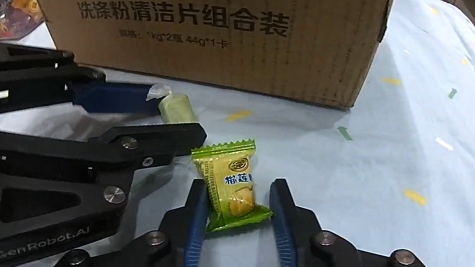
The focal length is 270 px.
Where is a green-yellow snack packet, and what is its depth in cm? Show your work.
Position in the image: (224, 164)
Edge pixels: (223, 143), (240, 226)
Size in pixels = sqrt((240 - 223)^2 + (226 - 143)^2) = 85 px
True size ≈ 3.8 cm
Depth = focal length * true size / size in pixels = 270 * 3.8 / 85 = 12.1 cm
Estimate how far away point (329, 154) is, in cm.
13.9
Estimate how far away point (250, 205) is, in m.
0.11
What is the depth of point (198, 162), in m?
0.12
